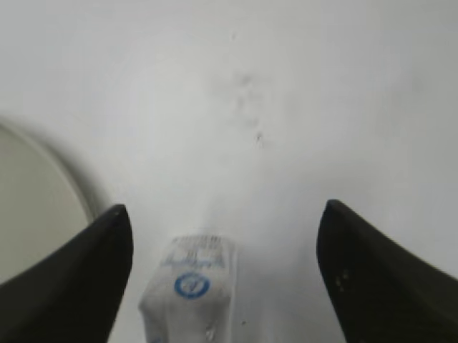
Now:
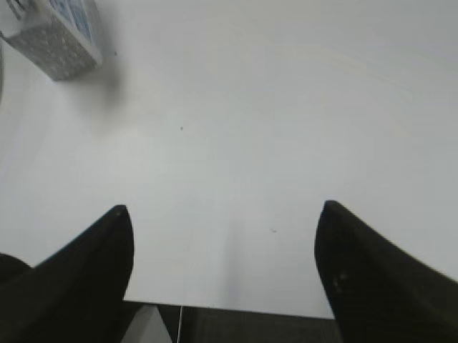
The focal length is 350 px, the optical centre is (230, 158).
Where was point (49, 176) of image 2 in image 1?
out of view
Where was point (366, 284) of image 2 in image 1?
on the gripper
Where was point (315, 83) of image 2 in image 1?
out of view
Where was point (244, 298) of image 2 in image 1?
out of view
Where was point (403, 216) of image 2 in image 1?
out of view
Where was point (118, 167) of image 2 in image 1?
out of view
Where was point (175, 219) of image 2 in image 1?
out of view
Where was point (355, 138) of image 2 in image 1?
out of view
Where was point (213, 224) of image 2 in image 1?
out of view
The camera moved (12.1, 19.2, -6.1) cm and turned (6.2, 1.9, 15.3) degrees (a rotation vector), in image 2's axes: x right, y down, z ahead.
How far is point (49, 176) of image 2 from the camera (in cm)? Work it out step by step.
In image 1: out of view, so can't triangulate
Depth: about 27.6 cm
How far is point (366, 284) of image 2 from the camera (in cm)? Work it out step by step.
In image 1: it moves with the camera, so can't triangulate
Depth: about 8.6 cm
